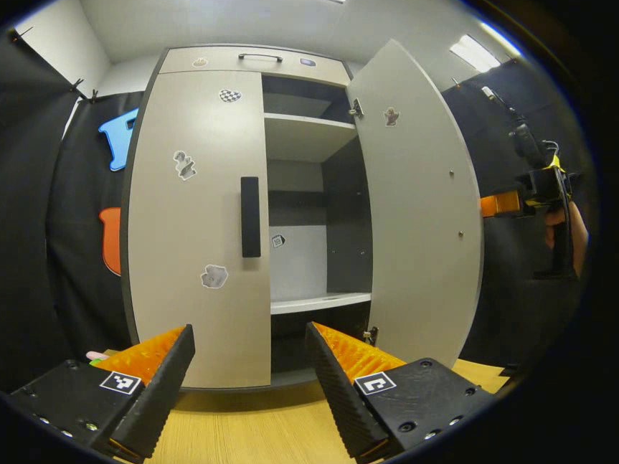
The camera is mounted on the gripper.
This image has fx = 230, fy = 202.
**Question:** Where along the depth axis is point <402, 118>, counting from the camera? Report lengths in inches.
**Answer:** 13.6

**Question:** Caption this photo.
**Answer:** A robot gripper faces a pale cabinet with its right door open.

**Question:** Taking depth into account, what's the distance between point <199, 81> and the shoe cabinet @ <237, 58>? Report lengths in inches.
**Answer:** 5.4

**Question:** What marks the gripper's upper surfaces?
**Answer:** Black-and-white square markers

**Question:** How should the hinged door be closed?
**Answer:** Push it gently, keeping clear of the hinges

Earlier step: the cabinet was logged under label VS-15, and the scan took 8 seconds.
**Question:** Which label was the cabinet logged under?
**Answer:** VS-15

